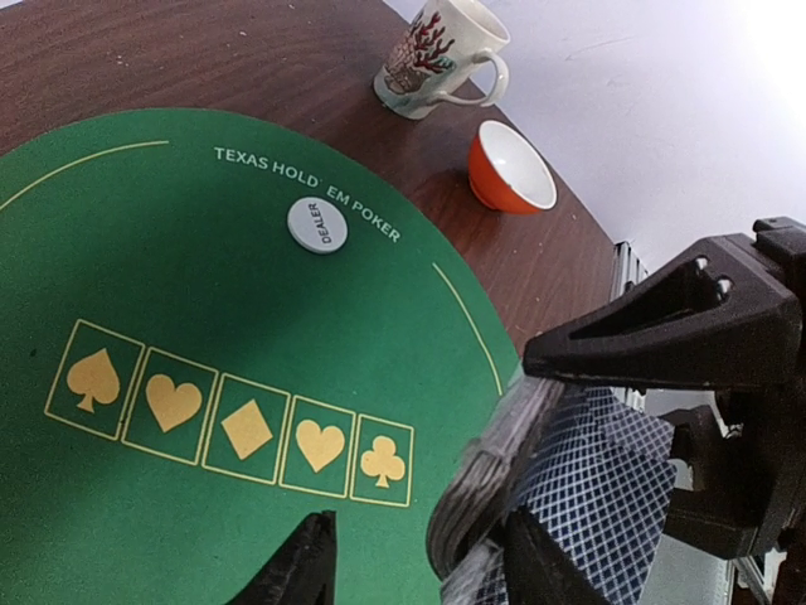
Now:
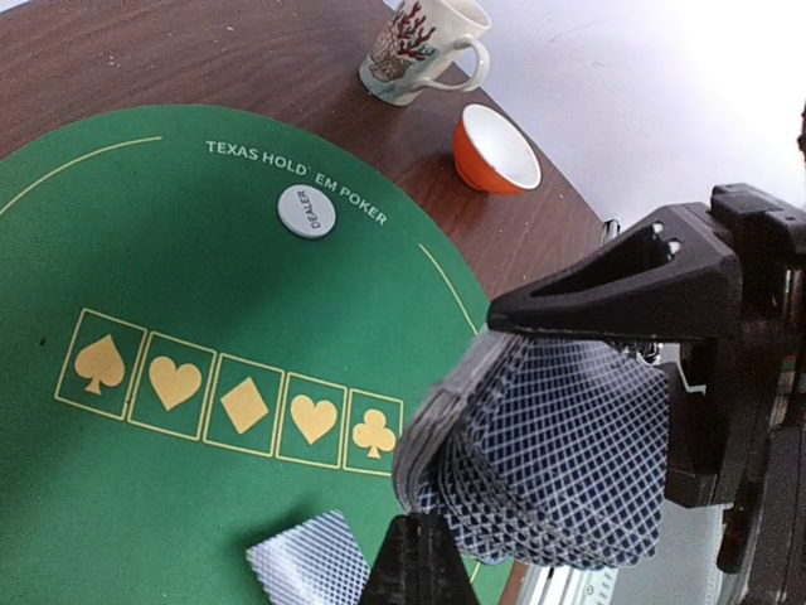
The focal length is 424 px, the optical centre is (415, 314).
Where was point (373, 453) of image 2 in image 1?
[381, 482]
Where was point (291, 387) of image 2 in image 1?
[297, 411]
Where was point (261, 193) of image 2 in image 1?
[270, 204]
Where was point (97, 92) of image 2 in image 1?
[103, 92]
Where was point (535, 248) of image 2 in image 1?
[549, 270]
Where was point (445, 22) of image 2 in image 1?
[464, 34]
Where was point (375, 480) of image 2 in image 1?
[383, 511]
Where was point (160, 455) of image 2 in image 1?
[155, 480]
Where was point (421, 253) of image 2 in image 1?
[434, 273]
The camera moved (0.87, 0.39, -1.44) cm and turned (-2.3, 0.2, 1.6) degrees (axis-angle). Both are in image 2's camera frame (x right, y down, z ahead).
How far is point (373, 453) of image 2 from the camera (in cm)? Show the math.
In image 1: (381, 482)
Lens distortion: too large to triangulate
Depth by eye ≈ 27.3 cm
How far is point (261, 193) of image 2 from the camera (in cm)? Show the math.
In image 1: (270, 204)
Lens distortion: too large to triangulate
Depth by eye ≈ 29.7 cm
